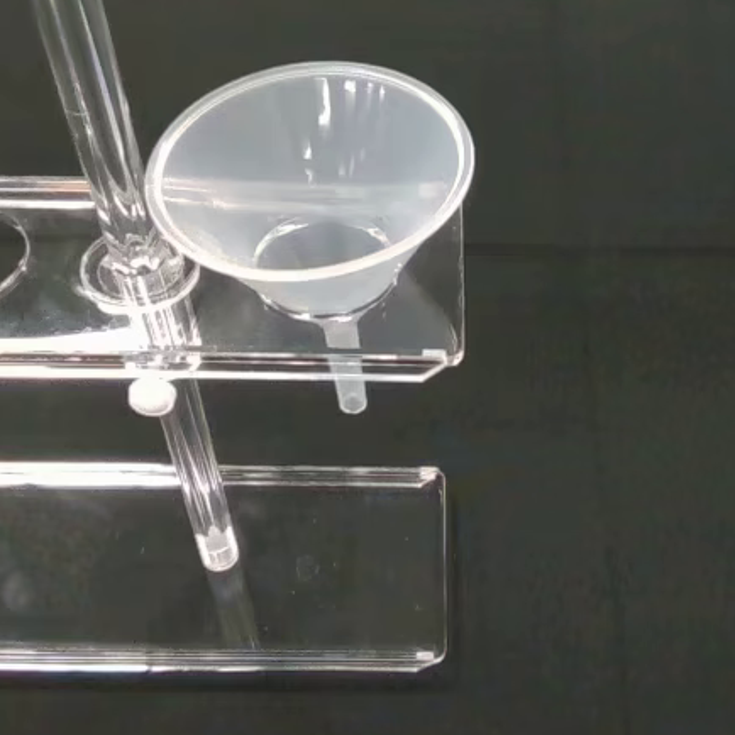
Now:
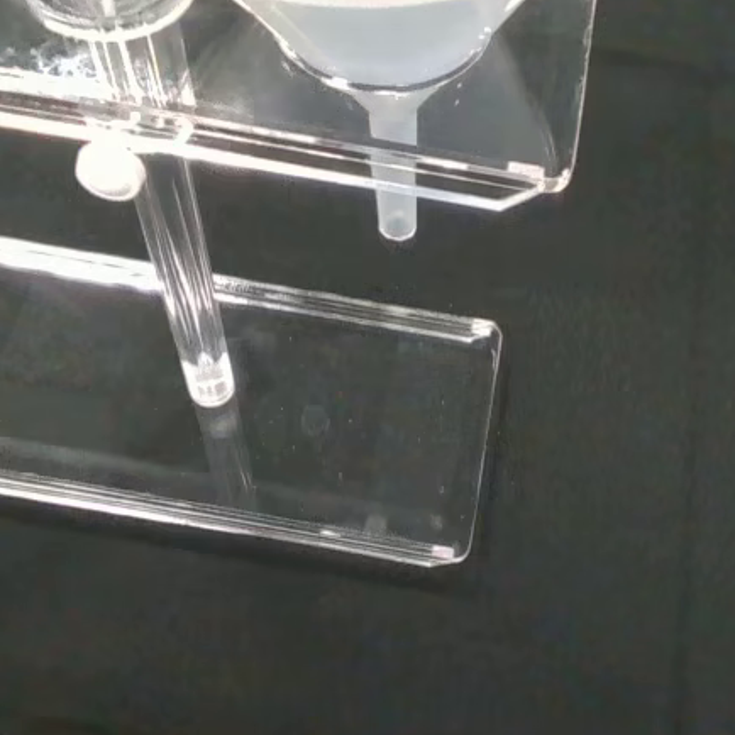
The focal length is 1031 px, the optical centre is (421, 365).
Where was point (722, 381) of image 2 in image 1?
[623, 486]
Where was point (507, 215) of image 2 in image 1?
[428, 383]
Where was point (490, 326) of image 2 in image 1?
[434, 471]
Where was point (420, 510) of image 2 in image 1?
[401, 626]
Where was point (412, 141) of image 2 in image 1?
[356, 345]
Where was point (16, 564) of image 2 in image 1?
[81, 724]
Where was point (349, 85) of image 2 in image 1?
[311, 317]
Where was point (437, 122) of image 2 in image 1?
[371, 329]
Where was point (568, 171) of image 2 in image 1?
[461, 350]
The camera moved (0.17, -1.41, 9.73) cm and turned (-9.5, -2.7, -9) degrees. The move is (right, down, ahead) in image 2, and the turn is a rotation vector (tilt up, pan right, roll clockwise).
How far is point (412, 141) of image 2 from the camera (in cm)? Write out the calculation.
Same point in image 1: (356, 345)
Lens distortion: small
Without the rotation = (356, 345) rotated by (9.5, 2.7, 9) degrees = (421, 166)
Disparity in y = 166 - 141 = 25 px
Pixels from centre = 166 - 365 = -199 px
Depth = (focal length * move down - pixels from centre * move ahead) / disparity = (1031 * (-1.41) - (-199) * 9.73) / 25 = (-1453.71 - (-1936.27)) / 25 = 482.56 / 25 = 19.3 cm
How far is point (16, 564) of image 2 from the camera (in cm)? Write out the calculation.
Same point in image 1: (81, 724)
Lens distortion: small
Without the rotation = (81, 724) rotated by (9.5, 2.7, 9) degrees = (110, 488)
Disparity in x = 110 - 16 = 94 px
Pixels from centre = 110 - 421 = -311 px
Depth = (focal length * move right - pixels from centre * move ahead) / disparity = (1031 * 0.17 - (-311) * 9.73) / 94 = (175.27 - (-3026.03)) / 94 = 3201.3 / 94 = 34.1 cm
